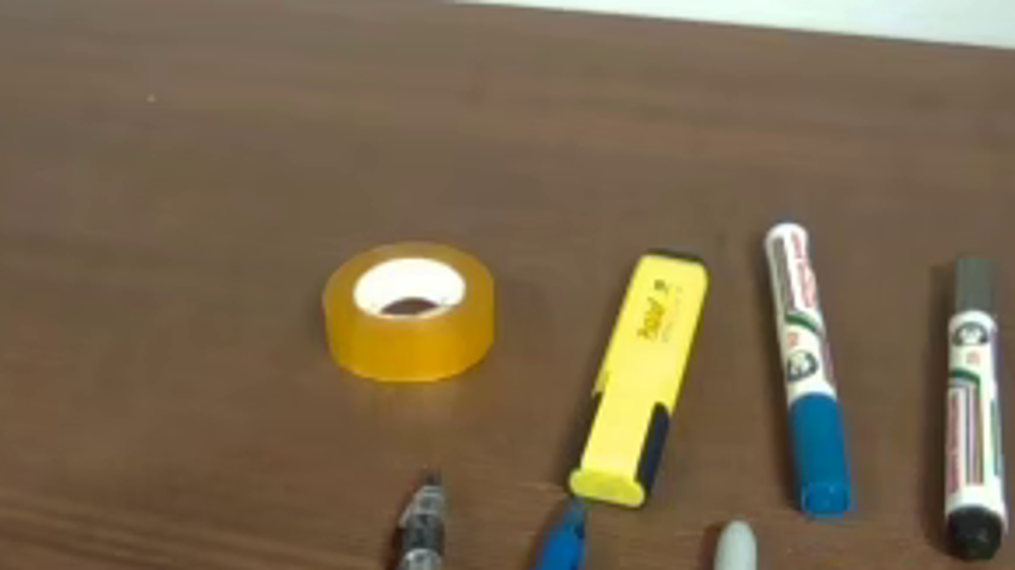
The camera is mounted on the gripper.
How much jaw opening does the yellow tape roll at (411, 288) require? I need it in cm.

5.5 cm.

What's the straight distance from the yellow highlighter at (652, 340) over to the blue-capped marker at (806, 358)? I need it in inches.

1.9 in.

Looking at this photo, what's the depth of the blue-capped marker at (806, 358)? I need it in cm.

35.6 cm.

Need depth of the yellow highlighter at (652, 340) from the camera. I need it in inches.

14.4 in.

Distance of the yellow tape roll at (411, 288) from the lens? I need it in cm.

38.3 cm.

